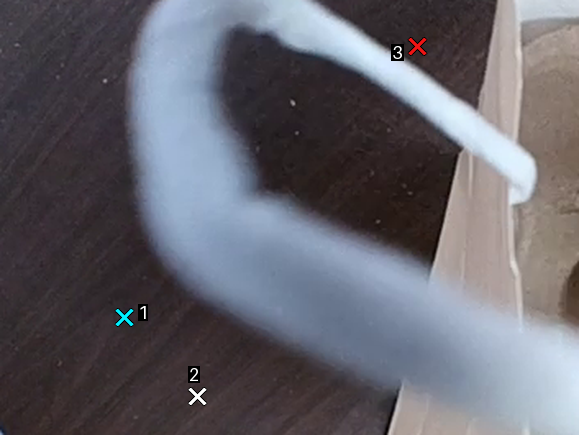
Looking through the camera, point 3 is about 35.3 centimetres away.
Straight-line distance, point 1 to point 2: 7.9 centimetres.
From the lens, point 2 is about 37.2 centimetres away.
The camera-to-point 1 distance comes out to 38.9 centimetres.
